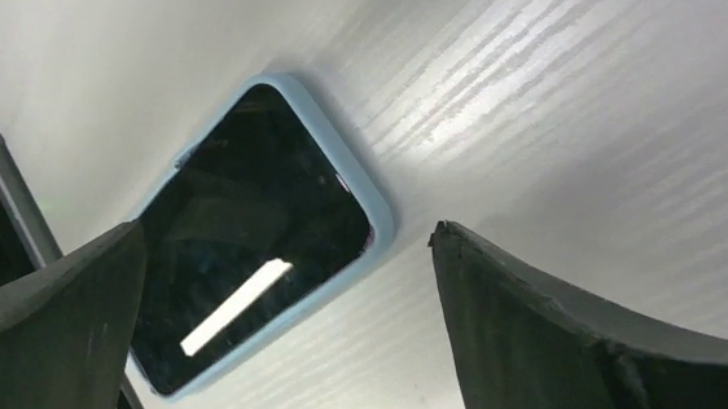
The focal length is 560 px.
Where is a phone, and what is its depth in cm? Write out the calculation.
Pixel: (267, 225)
Edges: (175, 162), (290, 325)
Apparent span = √((290 − 175)² + (325 − 162)²) = 199 px
True span ≈ 7.7 cm
Distance from the camera = focal length × true span ÷ apparent span = 560 × 7.7 ÷ 199 = 21.7 cm
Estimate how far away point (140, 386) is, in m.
0.27
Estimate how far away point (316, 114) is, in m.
0.19
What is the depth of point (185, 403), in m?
0.26
